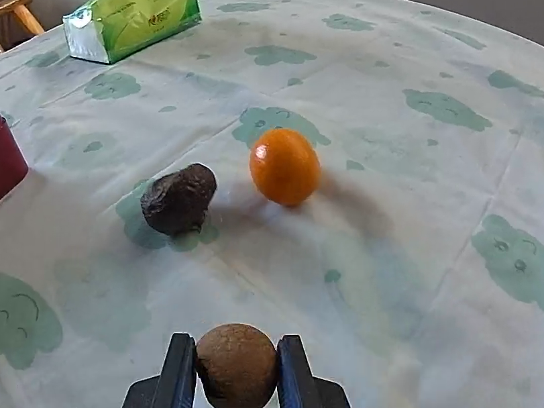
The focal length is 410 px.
Is the dark wrinkled lumpy fruit near (x=179, y=199) small enough across to fit a 8 centimeters opening? Answer yes or no. -> yes
How far from the small round brown fruit near (x=238, y=377) is the dark wrinkled lumpy fruit near (x=179, y=199)? Answer in a sentence. -> It comes to 10.3 centimeters.
Please identify which of the dark wrinkled lumpy fruit near (x=179, y=199) and the small round brown fruit near (x=238, y=377) is nearest the camera. Tell me briefly. -> Closer: the small round brown fruit
